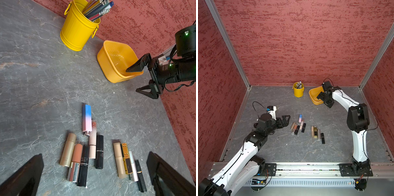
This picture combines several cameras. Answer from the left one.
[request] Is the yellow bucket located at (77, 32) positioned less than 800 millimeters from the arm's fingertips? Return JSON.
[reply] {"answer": true}
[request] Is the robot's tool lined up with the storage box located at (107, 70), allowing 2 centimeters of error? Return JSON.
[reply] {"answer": false}
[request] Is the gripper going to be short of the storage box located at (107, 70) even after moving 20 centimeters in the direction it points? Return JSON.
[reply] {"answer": true}
